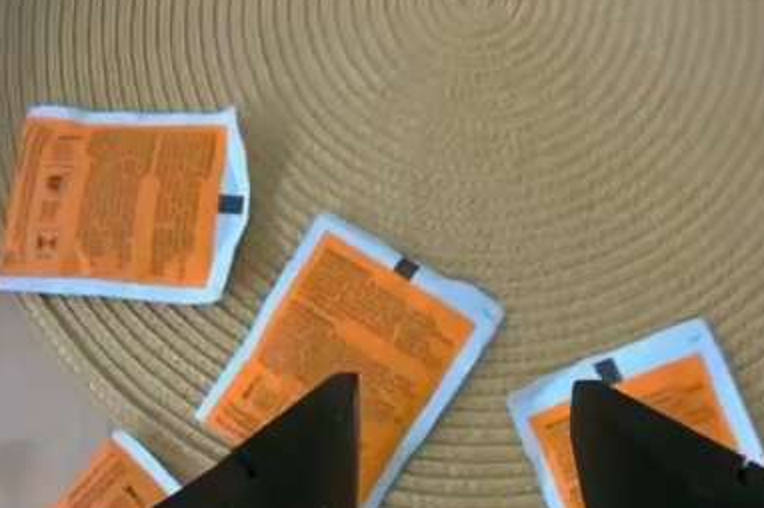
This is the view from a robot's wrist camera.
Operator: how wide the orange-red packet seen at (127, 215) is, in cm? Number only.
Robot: 8.0
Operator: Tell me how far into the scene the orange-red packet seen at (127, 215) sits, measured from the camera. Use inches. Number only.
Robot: 8.3
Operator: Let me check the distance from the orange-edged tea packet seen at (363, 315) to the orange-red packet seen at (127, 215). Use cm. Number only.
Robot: 8.5
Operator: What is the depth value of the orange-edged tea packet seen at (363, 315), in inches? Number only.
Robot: 8.0
